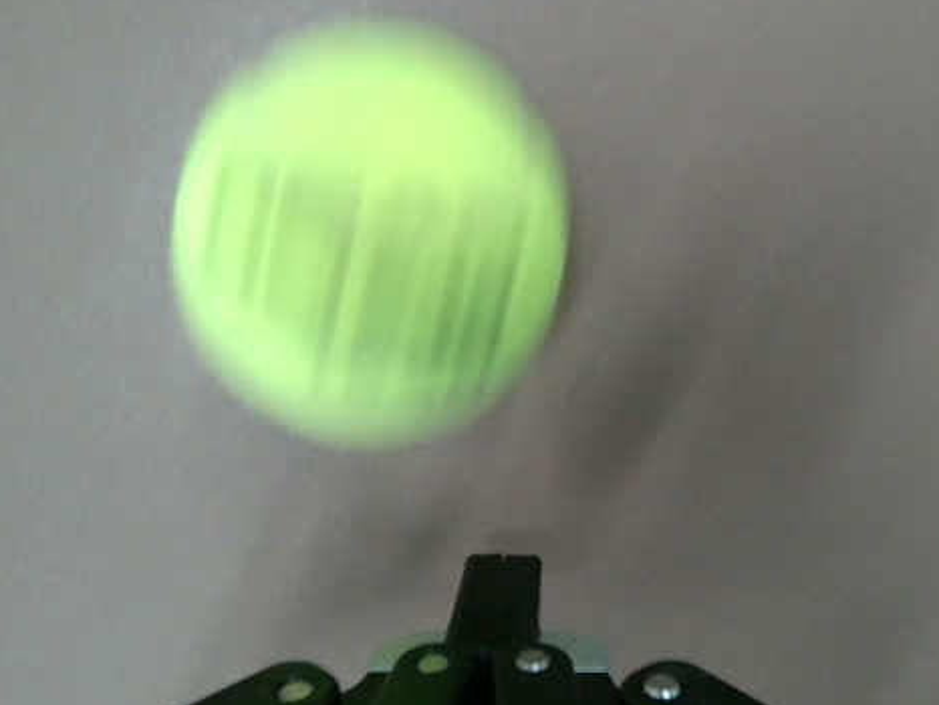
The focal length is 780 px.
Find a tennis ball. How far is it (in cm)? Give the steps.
Pixel: (371, 214)
Opposite edges: (369, 23), (369, 448)
Span in pixels = 448 - 23 = 425 px
Actual span ≈ 9.0 cm
Distance = focal length * actual span / span in pixels = 780 * 9.0 / 425 = 16.5 cm
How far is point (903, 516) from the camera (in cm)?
18.3
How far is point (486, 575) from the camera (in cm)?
15.1
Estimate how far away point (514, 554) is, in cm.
17.5
